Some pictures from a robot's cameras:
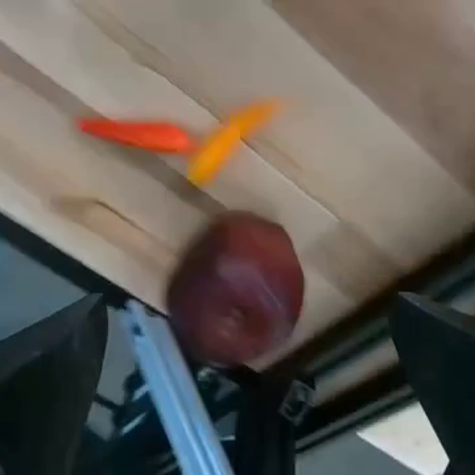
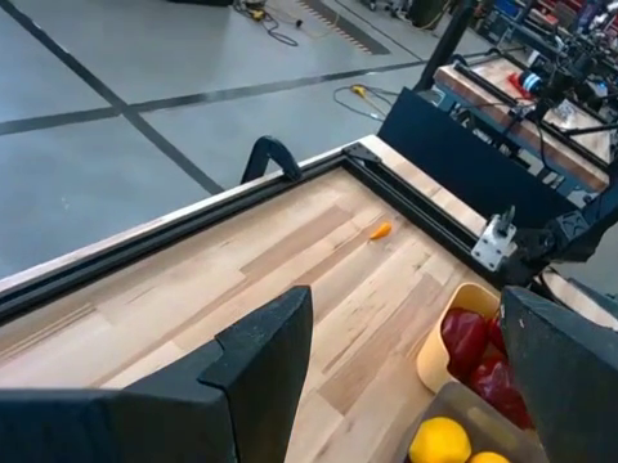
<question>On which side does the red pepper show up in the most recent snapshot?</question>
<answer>right</answer>
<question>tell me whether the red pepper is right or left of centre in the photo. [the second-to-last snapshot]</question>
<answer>left</answer>
